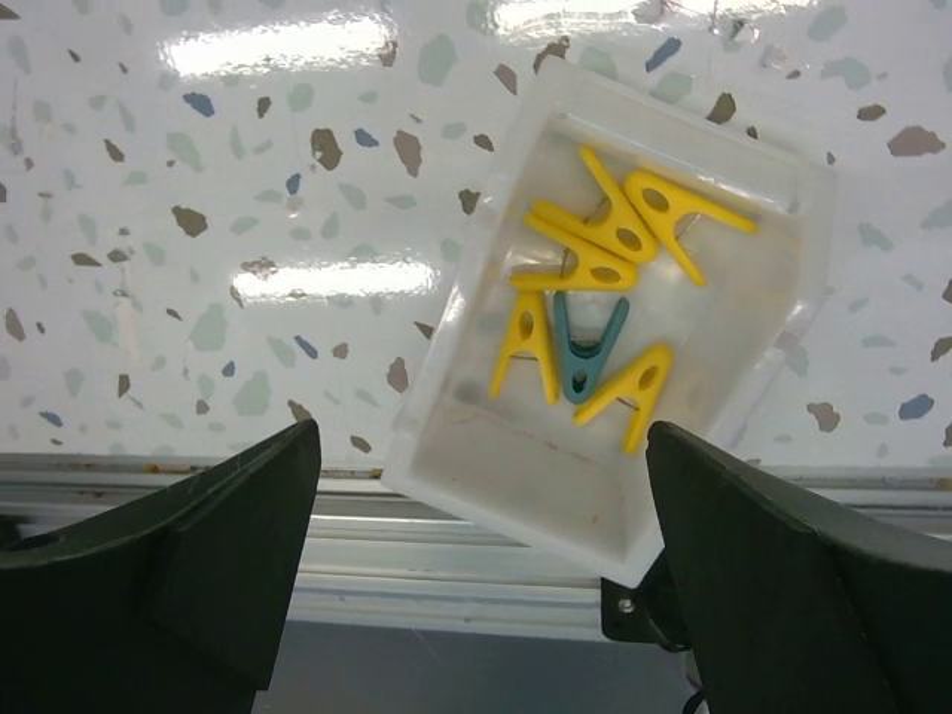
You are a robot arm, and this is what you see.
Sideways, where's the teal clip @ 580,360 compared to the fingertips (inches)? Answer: 1.8 inches to the right
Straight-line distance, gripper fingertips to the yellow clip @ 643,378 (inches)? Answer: 6.3 inches
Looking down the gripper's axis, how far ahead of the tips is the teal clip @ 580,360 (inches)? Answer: 4.0 inches
